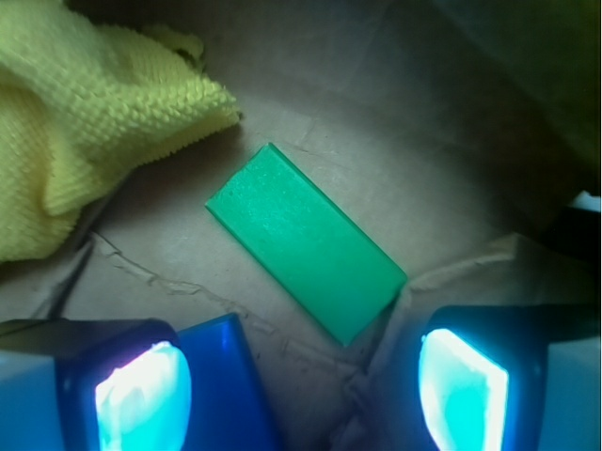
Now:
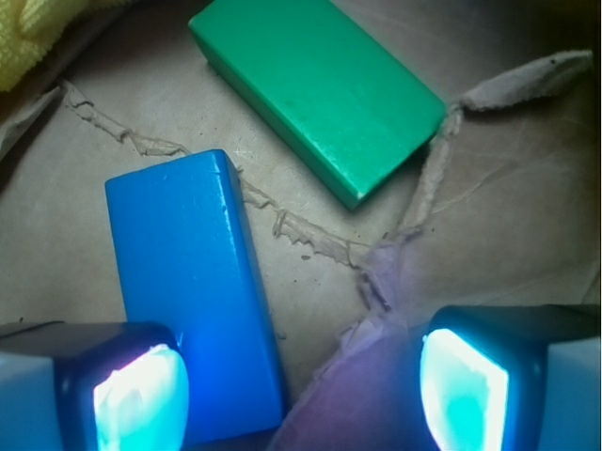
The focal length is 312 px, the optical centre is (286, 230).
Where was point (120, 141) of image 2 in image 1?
[149, 284]
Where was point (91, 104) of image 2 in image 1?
[120, 253]
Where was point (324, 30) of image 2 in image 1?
[312, 212]
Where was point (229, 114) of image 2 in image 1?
[237, 258]
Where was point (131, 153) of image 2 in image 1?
[159, 294]
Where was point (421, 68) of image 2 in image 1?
[389, 214]
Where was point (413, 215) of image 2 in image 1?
[381, 358]
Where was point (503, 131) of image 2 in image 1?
[447, 290]
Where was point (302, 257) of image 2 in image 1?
[302, 371]
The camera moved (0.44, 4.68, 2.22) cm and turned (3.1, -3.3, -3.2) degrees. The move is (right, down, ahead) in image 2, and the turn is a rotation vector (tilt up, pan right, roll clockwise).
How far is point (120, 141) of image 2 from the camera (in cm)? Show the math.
Match in image 1: (149, 284)
Lens distortion: small
With the camera's turn undone = (149, 284) rotated by (-3.1, 3.3, 3.2) degrees = (165, 293)
Disparity in y = 293 - 141 = 152 px
Pixels from centre = 293 - 230 = 63 px
Depth = (focal length * move down - pixels from centre * move ahead) / disparity = (312 * 4.68 - 63 * 2.22) / 152 = (1460.16 - 139.86) / 152 = 1320.3 / 152 = 8.7 cm
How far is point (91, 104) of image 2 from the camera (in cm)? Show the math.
Match in image 1: (120, 253)
Lens distortion: too large to triangulate
Depth by eye ≈ 8.5 cm
